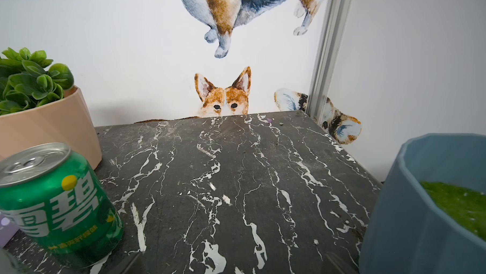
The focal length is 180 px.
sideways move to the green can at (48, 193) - Left: 14.5 cm
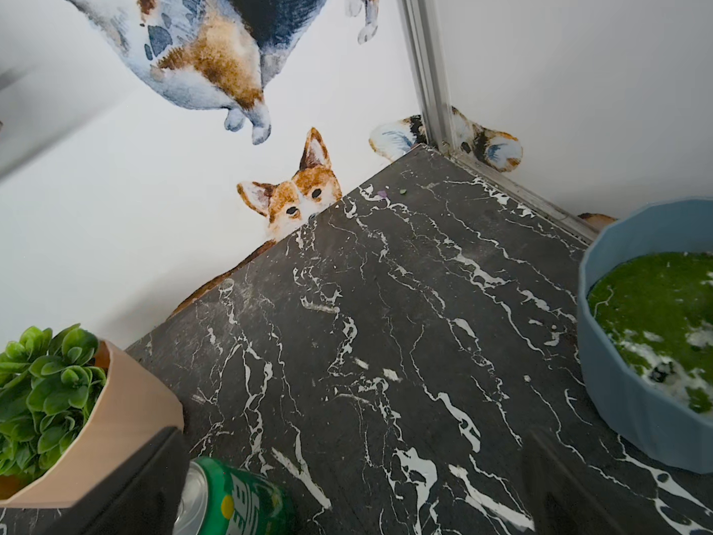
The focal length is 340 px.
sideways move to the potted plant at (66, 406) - Left: 24.3 cm
